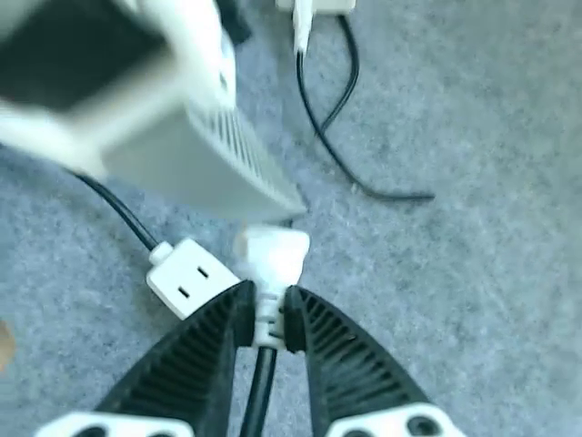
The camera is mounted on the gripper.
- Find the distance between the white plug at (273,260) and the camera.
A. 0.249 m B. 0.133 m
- B
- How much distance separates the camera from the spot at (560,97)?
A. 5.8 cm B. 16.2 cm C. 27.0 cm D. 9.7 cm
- C
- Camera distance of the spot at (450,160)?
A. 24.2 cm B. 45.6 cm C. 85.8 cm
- A
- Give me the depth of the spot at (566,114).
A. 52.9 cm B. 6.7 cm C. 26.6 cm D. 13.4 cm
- C
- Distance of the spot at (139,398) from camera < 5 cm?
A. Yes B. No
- B
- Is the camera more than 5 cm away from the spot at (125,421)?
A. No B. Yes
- B
